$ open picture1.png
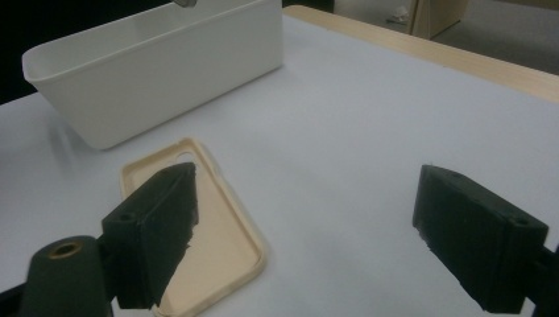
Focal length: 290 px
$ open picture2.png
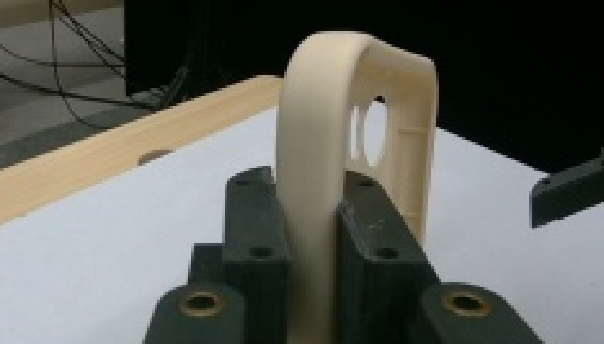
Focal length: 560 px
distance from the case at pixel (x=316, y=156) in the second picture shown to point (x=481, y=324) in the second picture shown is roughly 3.6 centimeters
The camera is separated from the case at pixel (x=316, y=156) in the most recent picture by 9.1 centimeters.
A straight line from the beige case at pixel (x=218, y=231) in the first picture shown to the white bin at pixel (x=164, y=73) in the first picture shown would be 17.8 centimeters long.
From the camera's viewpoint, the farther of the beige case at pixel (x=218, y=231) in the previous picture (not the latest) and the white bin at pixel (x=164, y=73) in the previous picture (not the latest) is the white bin.
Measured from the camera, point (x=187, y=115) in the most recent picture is 61.3 centimeters away.
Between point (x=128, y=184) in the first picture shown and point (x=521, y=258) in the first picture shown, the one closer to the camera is point (x=521, y=258) in the first picture shown.
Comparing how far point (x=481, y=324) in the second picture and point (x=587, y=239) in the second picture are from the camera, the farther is point (x=587, y=239) in the second picture.
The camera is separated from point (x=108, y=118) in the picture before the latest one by 29.2 centimeters.
